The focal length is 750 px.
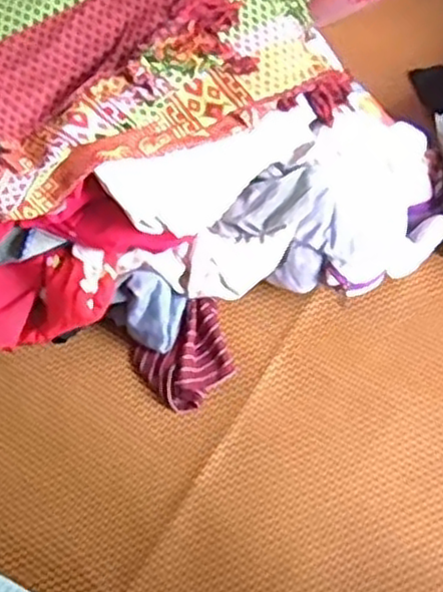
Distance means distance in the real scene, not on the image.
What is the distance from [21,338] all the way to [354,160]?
46.5 cm

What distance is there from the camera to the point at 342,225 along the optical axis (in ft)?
3.00

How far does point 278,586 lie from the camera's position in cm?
84.3

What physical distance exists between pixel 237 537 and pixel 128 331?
11.20 inches

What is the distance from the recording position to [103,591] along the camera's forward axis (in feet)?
2.75

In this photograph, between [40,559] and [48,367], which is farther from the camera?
[48,367]

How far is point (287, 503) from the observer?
2.887ft

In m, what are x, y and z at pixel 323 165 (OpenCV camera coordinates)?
(0.126, -0.162, 0.932)

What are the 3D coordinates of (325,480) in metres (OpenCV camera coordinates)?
(0.122, 0.215, 0.885)

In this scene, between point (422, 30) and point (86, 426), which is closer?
point (86, 426)

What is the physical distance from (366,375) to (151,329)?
0.903ft

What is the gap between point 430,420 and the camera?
0.92 metres

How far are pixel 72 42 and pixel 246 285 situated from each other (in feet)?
1.15

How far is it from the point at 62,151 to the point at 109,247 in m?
0.14

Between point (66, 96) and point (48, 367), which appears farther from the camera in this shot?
point (48, 367)

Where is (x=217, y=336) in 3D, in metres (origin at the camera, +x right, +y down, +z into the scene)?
(-0.004, 0.052, 0.962)

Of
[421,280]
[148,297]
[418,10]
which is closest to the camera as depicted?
[148,297]

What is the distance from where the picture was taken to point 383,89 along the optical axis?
3.766 feet

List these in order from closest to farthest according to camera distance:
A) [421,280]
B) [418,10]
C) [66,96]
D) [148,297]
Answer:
[66,96], [148,297], [421,280], [418,10]

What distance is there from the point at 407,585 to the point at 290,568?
128 millimetres

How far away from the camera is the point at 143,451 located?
91.7 cm

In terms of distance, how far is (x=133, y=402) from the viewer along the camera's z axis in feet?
3.10

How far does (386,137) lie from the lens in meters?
0.97
